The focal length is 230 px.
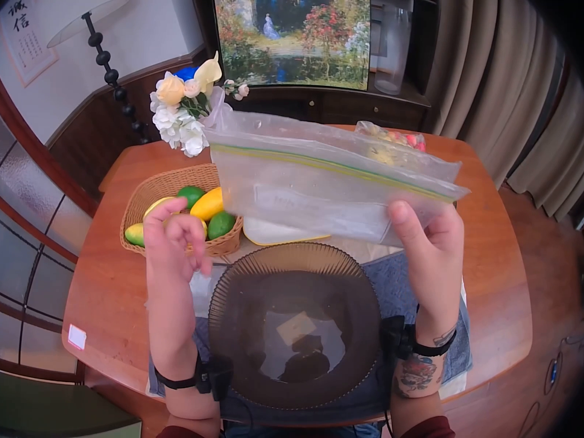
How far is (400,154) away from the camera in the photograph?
0.397 feet

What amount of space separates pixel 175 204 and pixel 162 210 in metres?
0.013

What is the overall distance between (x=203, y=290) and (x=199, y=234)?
236 millimetres

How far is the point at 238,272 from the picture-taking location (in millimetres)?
356

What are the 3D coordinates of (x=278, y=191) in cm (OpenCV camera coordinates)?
(-1.0, -2.0, 16.6)

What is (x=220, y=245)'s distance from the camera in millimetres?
371

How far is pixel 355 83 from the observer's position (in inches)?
28.74

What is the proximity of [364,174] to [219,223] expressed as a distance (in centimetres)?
33.1

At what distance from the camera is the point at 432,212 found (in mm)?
150

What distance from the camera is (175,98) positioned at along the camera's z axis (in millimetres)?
327

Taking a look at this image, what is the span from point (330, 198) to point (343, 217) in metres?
0.026

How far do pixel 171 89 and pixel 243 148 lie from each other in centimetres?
31.3

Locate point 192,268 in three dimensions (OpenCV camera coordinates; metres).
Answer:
(-0.105, 0.052, 0.218)

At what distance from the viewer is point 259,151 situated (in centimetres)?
13.9

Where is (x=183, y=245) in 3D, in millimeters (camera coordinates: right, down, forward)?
(-113, 27, 213)

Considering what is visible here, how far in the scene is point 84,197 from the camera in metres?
0.899

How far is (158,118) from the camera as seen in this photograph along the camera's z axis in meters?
0.369
